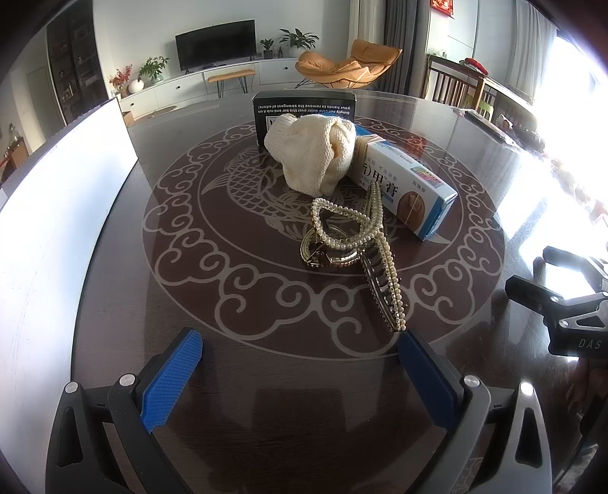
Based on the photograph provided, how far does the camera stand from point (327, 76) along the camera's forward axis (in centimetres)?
138.1

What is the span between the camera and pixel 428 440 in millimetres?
79

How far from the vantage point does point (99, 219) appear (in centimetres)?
16.7

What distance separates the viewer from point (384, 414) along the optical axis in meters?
0.090

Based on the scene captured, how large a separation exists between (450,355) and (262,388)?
0.104 metres

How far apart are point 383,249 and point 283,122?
14.0 cm

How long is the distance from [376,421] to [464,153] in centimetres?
36.2

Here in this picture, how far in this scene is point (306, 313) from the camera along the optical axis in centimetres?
12.4

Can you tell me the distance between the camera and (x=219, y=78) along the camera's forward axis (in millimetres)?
1728

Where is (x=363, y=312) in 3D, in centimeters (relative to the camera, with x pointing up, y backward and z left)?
(-2.7, -12.3, -3.5)

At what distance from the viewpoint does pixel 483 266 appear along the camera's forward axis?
139mm

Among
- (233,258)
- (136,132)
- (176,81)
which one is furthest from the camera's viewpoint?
(176,81)

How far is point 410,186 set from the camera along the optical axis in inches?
5.40

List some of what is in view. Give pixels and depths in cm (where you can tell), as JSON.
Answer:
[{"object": "black box", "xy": [304, 106], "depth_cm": 19.0}, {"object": "white box wall", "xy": [57, 236]}, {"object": "cream knitted pouch", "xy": [315, 152], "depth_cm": 13.9}, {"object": "dark round table", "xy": [236, 380], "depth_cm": 10.2}]

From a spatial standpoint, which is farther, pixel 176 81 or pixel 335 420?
pixel 176 81

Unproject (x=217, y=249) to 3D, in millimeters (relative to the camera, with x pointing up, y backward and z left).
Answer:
(9, -150, 54)

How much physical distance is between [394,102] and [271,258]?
1.568 feet

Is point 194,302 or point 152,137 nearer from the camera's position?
point 194,302
